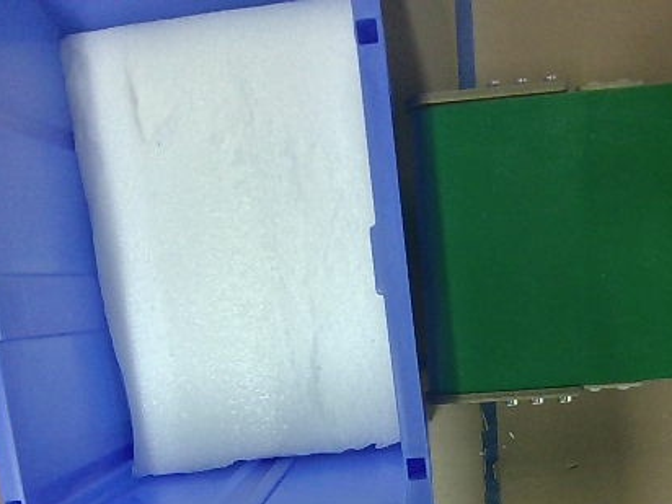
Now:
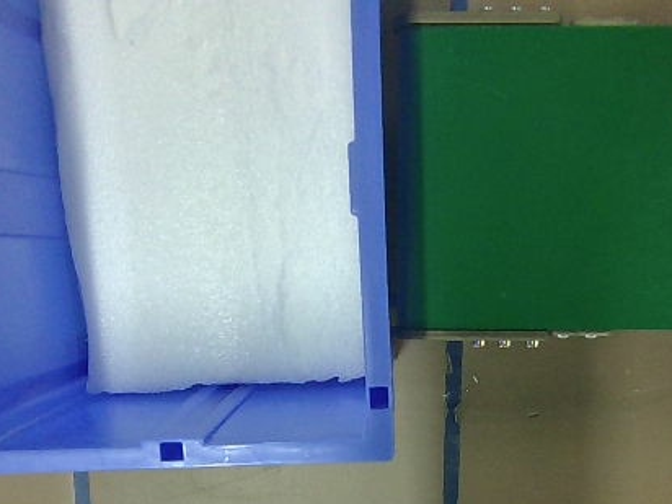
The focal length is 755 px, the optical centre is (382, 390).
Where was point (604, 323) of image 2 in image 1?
[634, 375]
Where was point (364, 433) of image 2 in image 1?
[404, 502]
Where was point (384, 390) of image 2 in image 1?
[420, 461]
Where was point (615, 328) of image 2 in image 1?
[647, 379]
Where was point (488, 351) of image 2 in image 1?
[522, 408]
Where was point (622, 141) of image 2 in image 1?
[636, 196]
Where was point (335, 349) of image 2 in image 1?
[370, 417]
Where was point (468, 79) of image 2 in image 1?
[481, 150]
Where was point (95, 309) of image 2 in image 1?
[137, 395]
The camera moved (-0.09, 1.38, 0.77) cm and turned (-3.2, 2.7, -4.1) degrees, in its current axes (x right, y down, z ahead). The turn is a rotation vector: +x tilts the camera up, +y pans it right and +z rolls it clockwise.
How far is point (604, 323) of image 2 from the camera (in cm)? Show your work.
Same point in image 1: (634, 375)
Lens distortion: small
Without the rotation = (634, 375) rotated by (3.2, -2.7, 4.1) degrees = (597, 350)
Shift in y = 350 - 323 = 27 px
Pixels from centre = 350 - 390 = -40 px
Depth = (focal length * move down - pixels from centre * move ahead) / shift = (755 * 1.38 - (-40) * 0.77) / 27 = (1041.9 - (-30.8)) / 27 = 1072.7 / 27 = 39.7 cm
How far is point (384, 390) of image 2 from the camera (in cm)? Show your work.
Same point in image 1: (420, 461)
Lens distortion: small
Without the rotation = (420, 461) rotated by (3.2, -2.7, 4.1) degrees = (381, 420)
Shift in y = 420 - 390 = 30 px
Pixels from centre = 420 - 390 = 30 px
Depth = (focal length * move down - pixels from centre * move ahead) / shift = (755 * 1.38 - 30 * 0.77) / 30 = (1041.9 - 23.1) / 30 = 1018.8 / 30 = 34.0 cm
